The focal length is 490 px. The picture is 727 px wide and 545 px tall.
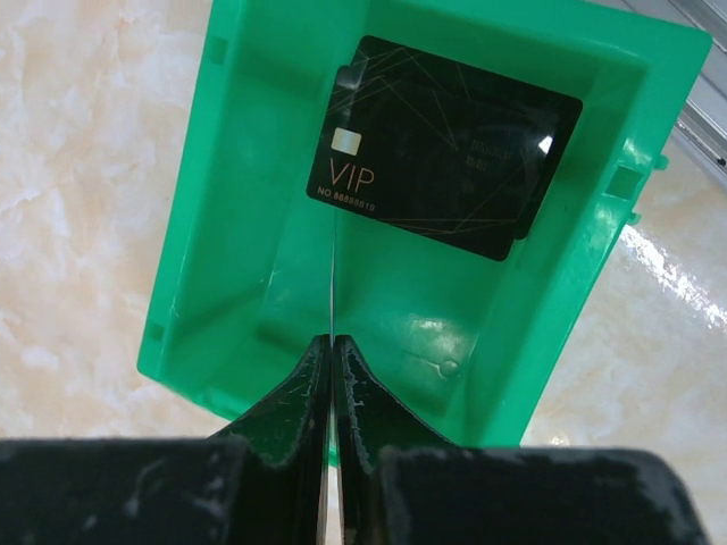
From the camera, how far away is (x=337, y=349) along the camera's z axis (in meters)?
0.128

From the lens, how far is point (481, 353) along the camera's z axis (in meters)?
0.198

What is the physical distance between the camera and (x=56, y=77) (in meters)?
0.233

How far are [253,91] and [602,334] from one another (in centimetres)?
16.4

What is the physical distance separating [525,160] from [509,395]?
0.090 m

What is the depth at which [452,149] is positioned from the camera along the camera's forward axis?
0.188 m

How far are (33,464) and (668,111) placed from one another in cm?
13.3

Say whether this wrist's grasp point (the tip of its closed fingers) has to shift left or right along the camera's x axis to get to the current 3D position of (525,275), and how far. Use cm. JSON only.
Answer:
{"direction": "right", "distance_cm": 6.3}

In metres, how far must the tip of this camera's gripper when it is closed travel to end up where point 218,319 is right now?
0.063

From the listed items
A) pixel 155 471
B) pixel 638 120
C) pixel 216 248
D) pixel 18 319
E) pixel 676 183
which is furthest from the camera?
pixel 18 319

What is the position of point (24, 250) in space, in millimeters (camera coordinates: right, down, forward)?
(-186, -12, 260)

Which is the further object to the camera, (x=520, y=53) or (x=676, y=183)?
(x=676, y=183)

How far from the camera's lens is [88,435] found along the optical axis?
279mm

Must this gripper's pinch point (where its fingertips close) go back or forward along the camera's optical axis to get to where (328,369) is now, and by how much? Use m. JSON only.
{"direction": "back", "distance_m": 0.037}

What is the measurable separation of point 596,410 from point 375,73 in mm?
167

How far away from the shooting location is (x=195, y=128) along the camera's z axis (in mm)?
140

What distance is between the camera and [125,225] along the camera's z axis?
0.243 meters

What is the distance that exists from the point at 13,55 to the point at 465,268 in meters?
0.243

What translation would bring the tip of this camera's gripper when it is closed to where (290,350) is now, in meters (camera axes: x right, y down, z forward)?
(-0.026, 0.016, 0.087)

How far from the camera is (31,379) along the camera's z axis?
28.0cm

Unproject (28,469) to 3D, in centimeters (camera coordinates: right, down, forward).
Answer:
(-2.2, 1.3, 3.1)

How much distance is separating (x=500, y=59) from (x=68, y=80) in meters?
0.204

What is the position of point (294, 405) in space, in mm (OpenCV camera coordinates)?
(-13, 24, 89)

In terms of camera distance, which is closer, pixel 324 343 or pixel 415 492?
pixel 415 492

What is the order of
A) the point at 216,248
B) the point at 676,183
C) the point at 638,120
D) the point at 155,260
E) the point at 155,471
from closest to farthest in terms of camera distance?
the point at 155,471, the point at 638,120, the point at 216,248, the point at 676,183, the point at 155,260

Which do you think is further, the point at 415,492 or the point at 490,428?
the point at 490,428

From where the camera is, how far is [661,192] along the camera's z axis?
188 mm
